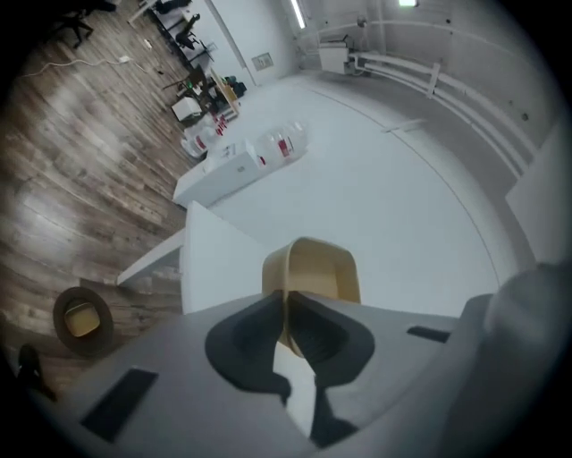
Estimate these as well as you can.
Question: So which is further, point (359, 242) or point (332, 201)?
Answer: Point (332, 201)

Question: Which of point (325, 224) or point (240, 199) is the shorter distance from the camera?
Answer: Point (325, 224)

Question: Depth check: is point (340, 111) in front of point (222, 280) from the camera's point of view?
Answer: No

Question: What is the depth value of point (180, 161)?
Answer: 128.4 centimetres

